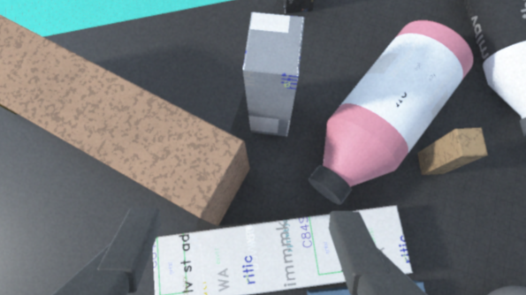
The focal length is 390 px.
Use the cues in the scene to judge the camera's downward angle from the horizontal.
~76 deg.
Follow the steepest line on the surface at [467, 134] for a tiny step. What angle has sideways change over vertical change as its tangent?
~90 deg.
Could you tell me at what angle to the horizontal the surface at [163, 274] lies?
~0 deg.
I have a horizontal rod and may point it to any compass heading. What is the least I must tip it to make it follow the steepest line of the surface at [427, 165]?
~90 deg.
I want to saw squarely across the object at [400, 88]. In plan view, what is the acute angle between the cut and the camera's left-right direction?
~41 deg.
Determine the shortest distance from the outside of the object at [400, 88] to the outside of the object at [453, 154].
~1.0 cm.
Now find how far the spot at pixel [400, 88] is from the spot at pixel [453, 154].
~5.7 cm.
